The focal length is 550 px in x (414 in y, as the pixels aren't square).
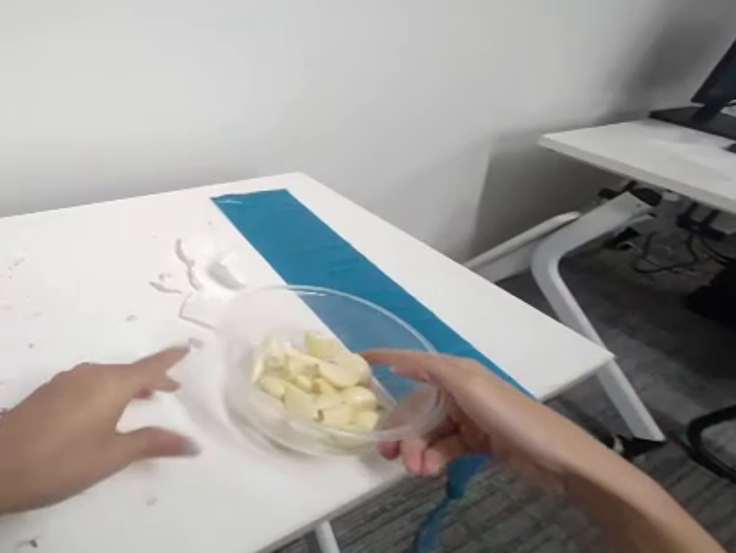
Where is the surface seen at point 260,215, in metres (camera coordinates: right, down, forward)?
(-0.111, -0.082, 0.645)

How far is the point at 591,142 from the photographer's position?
4.186 feet

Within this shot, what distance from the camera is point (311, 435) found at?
1.318ft

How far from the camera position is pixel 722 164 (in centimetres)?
125.5

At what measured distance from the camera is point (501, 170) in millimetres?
1437

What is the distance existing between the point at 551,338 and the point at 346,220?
0.23m

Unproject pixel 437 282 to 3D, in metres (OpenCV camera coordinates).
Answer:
(0.063, 0.004, 0.641)

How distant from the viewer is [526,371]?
0.58 meters

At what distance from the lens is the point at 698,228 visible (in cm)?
136.0

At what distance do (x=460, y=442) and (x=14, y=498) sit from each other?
0.26m

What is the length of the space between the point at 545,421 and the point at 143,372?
208mm

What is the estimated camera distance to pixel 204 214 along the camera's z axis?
0.61 meters

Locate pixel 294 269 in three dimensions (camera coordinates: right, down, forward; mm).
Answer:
(-68, -5, 590)

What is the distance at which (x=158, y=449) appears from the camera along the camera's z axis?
1.039ft

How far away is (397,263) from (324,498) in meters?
0.31

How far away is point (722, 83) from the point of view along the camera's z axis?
4.370 feet
